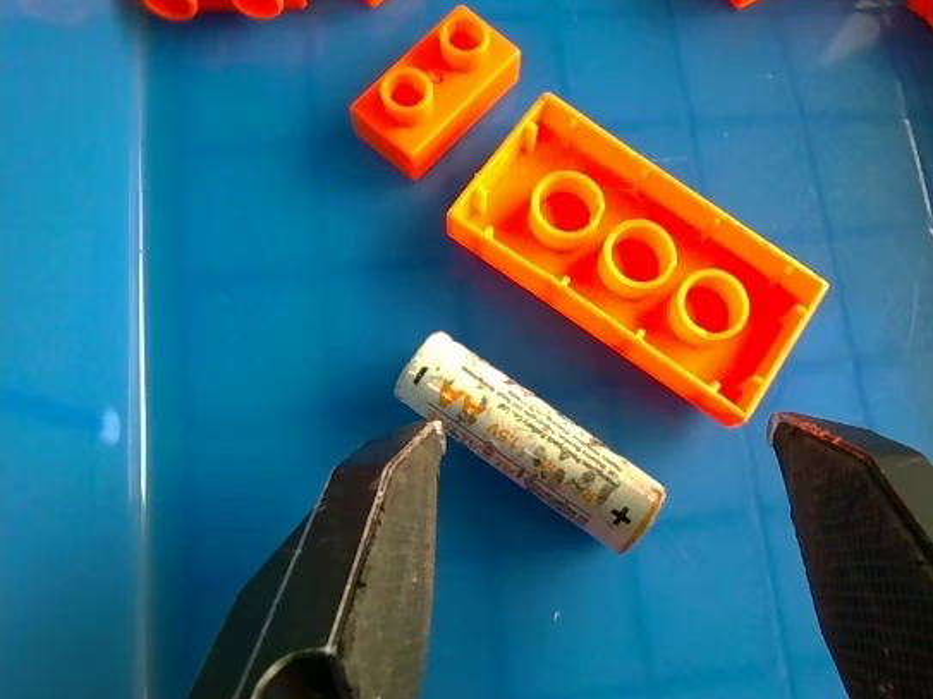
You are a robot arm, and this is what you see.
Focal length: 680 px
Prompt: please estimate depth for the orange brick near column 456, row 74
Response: 13.0 cm

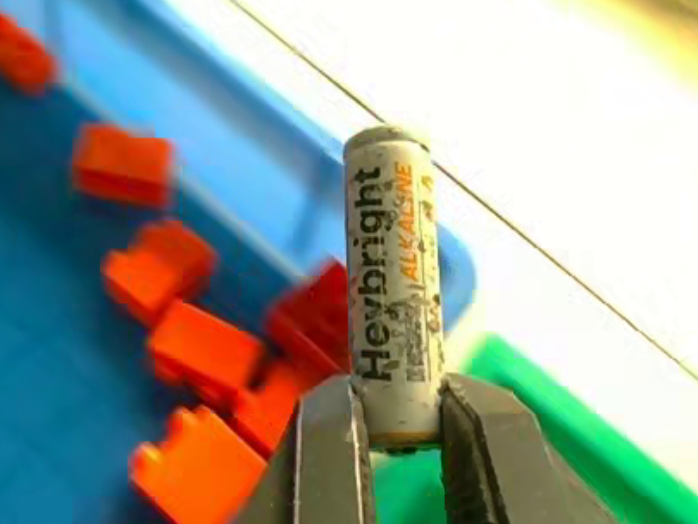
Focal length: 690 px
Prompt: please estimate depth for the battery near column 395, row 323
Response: 9.8 cm

